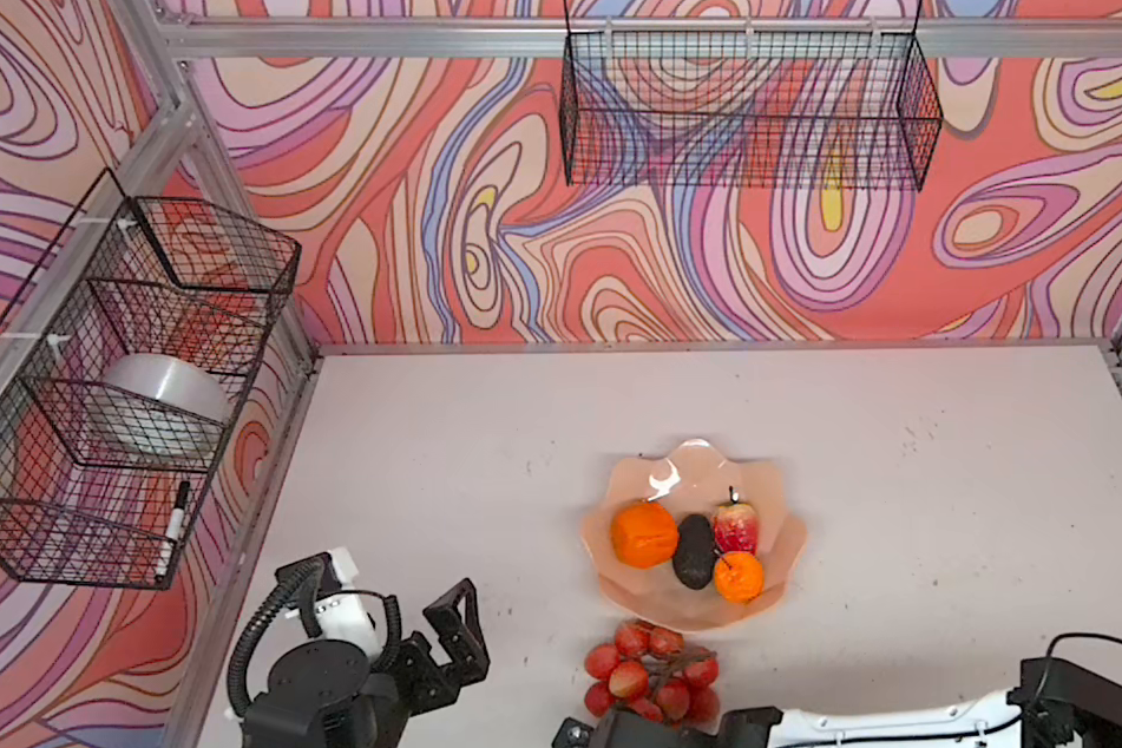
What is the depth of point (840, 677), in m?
0.92
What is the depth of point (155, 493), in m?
0.77
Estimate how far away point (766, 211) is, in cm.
112.4
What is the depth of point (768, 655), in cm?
95.0
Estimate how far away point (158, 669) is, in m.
0.94
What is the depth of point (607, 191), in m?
1.09
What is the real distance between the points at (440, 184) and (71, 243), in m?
0.41
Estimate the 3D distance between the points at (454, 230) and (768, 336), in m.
0.47
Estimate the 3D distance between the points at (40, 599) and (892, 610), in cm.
83.3
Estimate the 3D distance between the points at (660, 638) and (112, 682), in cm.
54.1
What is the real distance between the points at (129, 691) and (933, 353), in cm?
108.6
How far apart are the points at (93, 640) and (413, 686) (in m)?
0.42
